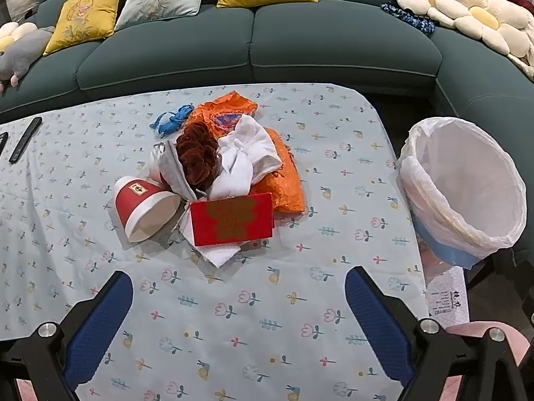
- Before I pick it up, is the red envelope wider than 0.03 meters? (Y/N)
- Y
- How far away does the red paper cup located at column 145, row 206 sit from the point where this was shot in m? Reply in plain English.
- Relative to the camera, the red paper cup located at column 145, row 206 sits at a depth of 0.331 meters.
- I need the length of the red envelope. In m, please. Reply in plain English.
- The longest measurement of the red envelope is around 0.090 meters.
